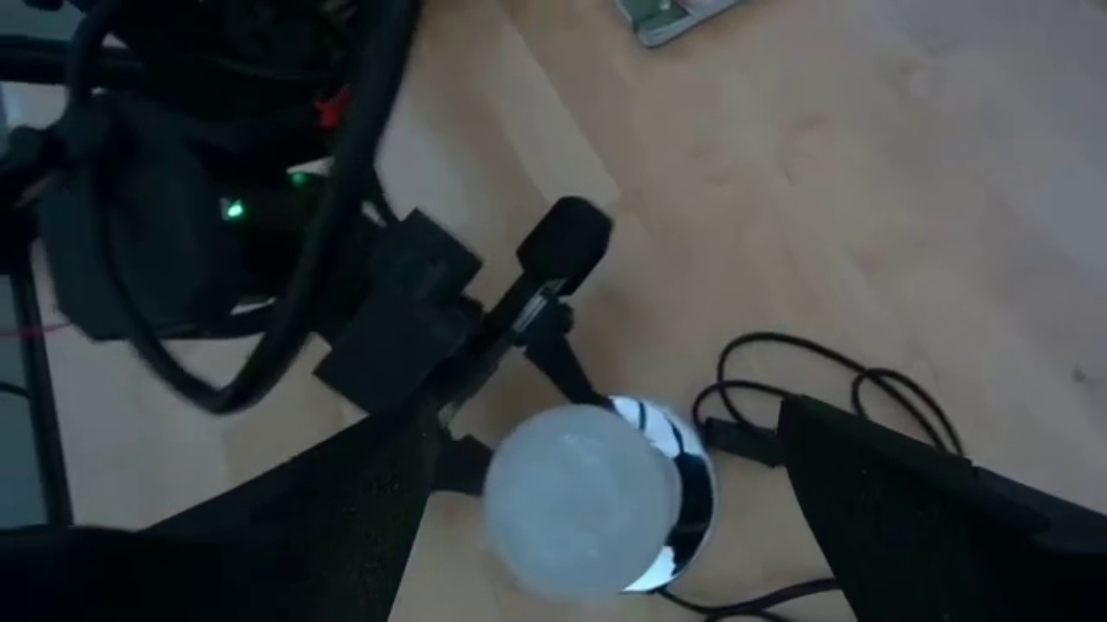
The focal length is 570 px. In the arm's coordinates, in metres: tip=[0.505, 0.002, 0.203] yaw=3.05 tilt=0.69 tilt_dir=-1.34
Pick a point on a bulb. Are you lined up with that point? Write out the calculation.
Bulb: at (580, 493)
Going straight down, the gripper lands at: (675, 455)
Offset right in the image: about -0.020 m
Offset up in the image: about -0.017 m
Image right, in the arm's axes = (cos(yaw), sin(yaw)) = (cos(3.05), sin(3.05)) = (-0.996, 0.091)
Image up, in the arm's axes = (-sin(yaw), cos(yaw)) = (-0.091, -0.996)
Move = offset right * image right + offset up * image up = -0.020 * (-0.996, 0.091) + (-0.017) * (-0.091, -0.996) = (0.021, 0.015) m
Target = tip + move = (0.505, 0.002) + (0.021, 0.015) = (0.526, 0.017) m
Distance to move = sqrt(0.021^2 + 0.015^2) = 0.026 m
Lined up (within 0.02 m)? 0.026 >= 0.02, so no
